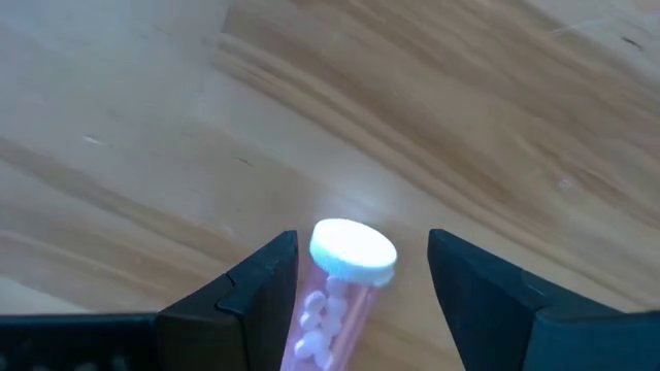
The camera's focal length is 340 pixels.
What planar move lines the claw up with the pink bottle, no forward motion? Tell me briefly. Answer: Translate 0.5 centimetres left and 0.1 centimetres down.
